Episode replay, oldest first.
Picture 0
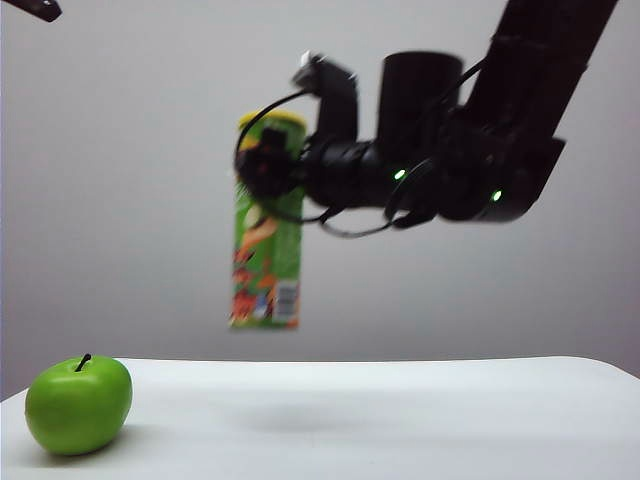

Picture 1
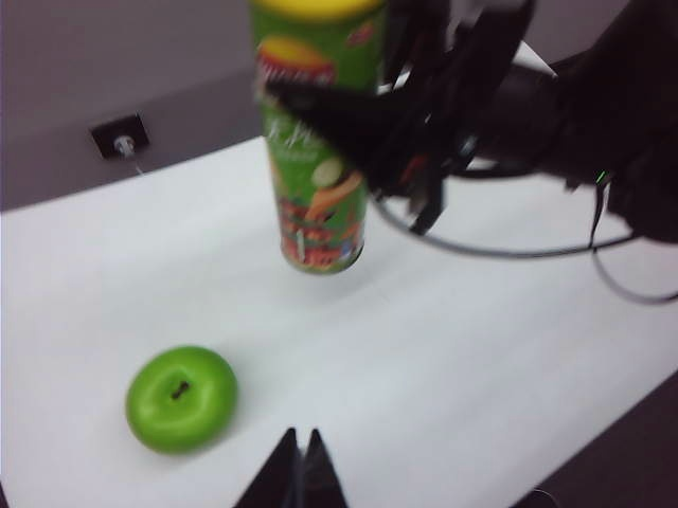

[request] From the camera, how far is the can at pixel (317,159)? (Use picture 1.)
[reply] about 276 millimeters
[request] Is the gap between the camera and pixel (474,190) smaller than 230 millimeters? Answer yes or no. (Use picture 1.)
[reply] no
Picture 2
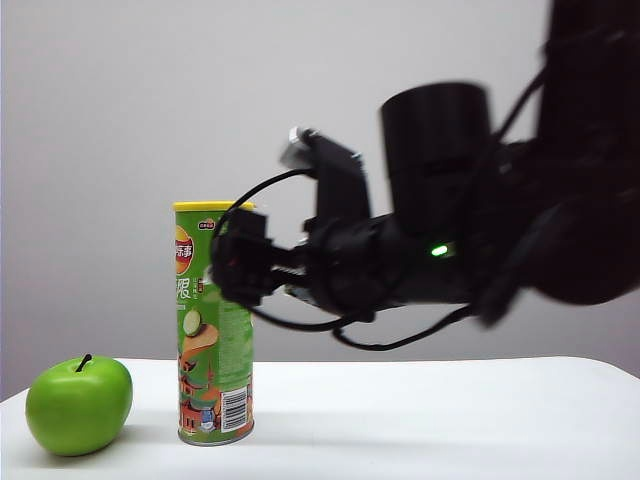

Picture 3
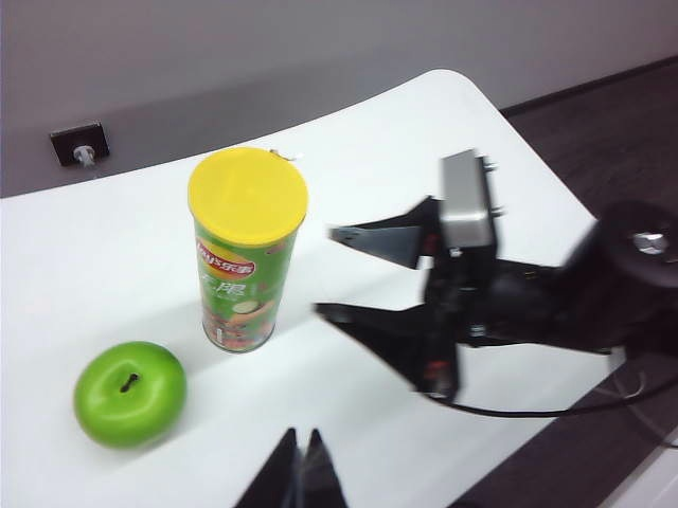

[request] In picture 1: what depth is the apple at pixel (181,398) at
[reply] about 345 millimeters
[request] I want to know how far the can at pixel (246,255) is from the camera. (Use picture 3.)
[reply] about 293 millimeters
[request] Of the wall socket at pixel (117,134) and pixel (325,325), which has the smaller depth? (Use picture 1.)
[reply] pixel (325,325)
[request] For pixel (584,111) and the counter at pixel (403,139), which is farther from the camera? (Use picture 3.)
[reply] pixel (584,111)
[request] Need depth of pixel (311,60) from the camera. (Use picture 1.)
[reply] about 227 millimeters
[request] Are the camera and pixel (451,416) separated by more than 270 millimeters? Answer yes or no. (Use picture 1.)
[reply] yes
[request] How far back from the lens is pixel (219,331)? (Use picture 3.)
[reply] about 412 millimeters
